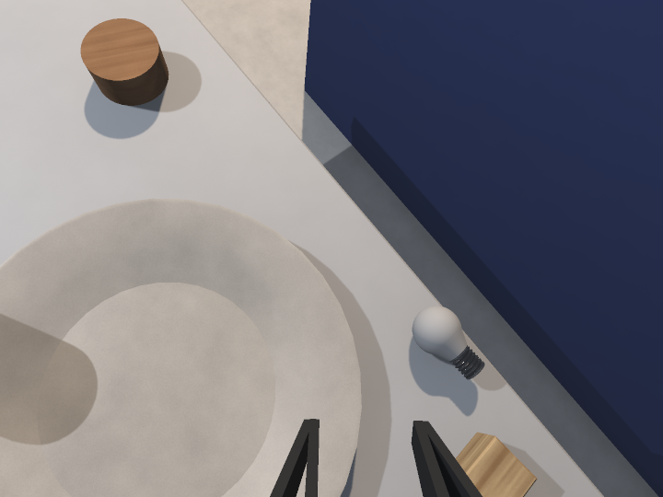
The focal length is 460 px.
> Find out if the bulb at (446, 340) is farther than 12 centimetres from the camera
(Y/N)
Y
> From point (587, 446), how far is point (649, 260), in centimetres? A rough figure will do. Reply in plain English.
About 52 centimetres, straight-line.
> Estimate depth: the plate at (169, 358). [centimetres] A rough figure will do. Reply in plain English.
30 centimetres, roughly.
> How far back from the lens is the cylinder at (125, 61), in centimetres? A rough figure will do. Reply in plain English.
33 centimetres from the camera.
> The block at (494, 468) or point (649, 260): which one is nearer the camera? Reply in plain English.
I'd say the block at (494, 468).
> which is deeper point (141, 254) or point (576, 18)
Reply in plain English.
It's point (576, 18).
